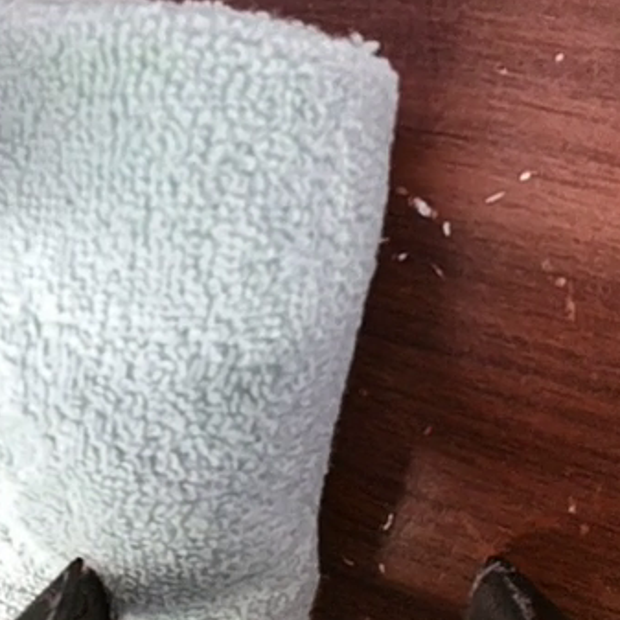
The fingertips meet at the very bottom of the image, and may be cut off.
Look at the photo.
Query: Compute the distance from the fingertips to the cloth at pixel [149, 181]. Measure in cm. Leave out the unit.
Result: 6.9
